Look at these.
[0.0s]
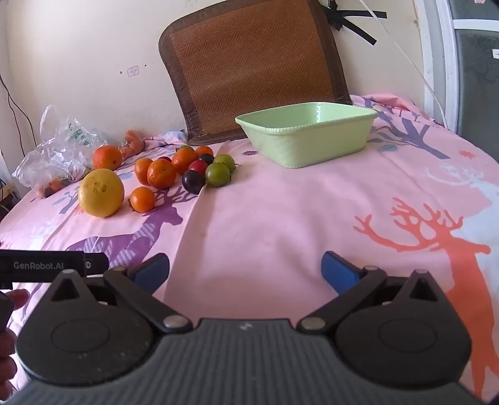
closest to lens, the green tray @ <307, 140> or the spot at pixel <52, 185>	the green tray @ <307, 140>
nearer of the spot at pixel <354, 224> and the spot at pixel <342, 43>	the spot at pixel <354, 224>
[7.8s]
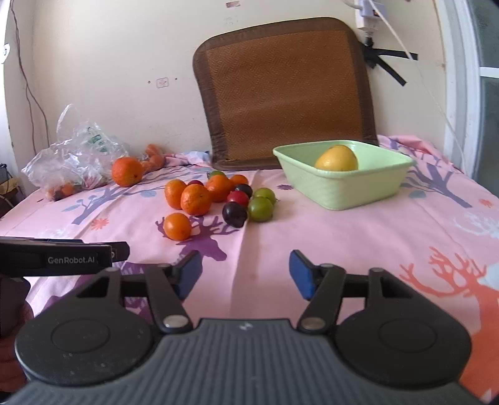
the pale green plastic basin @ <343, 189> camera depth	241 mm
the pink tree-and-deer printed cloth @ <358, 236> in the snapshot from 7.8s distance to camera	212 mm
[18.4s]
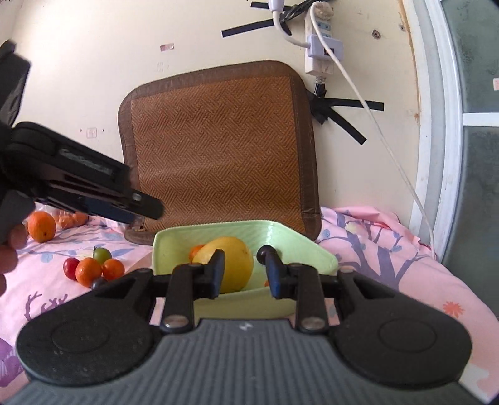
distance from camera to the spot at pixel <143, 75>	412 mm
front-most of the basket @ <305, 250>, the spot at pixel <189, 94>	the basket @ <305, 250>
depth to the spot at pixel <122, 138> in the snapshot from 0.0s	584 mm
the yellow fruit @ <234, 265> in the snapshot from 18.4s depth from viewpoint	214 mm
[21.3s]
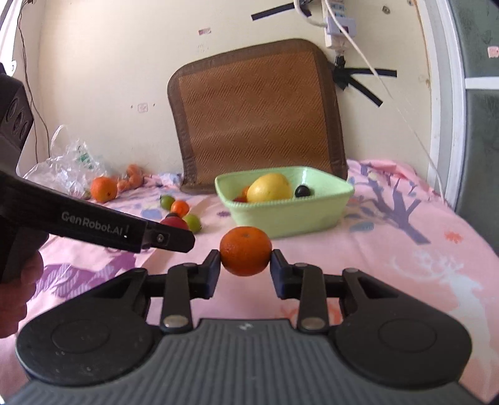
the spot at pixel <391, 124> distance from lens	444 mm
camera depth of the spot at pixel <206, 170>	562 mm
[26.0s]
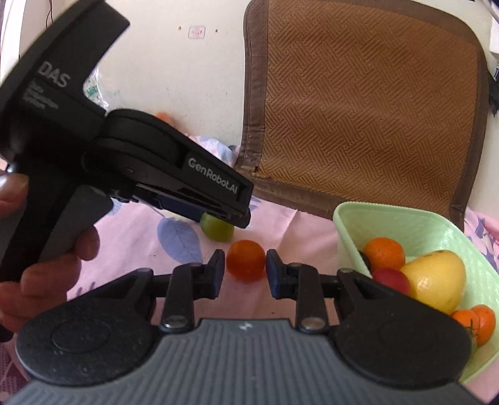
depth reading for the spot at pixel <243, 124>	357 mm
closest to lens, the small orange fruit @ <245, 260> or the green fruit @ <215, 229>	the small orange fruit
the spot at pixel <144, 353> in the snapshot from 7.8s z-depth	42 mm
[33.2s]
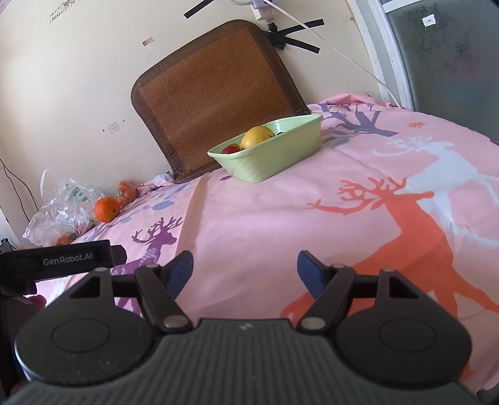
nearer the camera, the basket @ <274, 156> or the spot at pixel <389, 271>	the spot at pixel <389, 271>
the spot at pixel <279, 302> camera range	148 mm
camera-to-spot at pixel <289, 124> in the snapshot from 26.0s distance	324 mm
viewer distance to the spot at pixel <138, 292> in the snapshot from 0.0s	70 mm
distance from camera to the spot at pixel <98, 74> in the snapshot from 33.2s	502 mm
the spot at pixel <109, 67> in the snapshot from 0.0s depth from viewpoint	475 mm
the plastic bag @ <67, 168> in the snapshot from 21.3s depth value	519 mm
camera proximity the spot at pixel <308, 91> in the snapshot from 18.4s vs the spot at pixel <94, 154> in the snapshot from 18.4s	the spot at pixel <94, 154> in the snapshot from 18.4s
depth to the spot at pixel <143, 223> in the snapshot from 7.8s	282 mm
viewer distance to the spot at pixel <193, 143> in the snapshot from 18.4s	426 mm
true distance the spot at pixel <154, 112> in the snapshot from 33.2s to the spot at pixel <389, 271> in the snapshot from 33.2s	614 mm
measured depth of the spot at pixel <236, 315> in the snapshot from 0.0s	128 mm
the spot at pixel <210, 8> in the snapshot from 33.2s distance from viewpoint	444 mm
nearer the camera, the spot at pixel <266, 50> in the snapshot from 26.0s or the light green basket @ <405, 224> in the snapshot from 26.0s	the light green basket @ <405, 224> in the snapshot from 26.0s
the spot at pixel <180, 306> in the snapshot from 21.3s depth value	64 mm
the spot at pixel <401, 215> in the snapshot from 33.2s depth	157 mm
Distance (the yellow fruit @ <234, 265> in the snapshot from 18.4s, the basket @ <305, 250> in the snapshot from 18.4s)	94 mm
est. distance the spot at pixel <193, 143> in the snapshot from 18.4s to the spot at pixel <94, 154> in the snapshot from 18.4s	327 mm
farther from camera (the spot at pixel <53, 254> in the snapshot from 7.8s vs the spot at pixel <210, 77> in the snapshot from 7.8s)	the spot at pixel <210, 77> in the snapshot from 7.8s
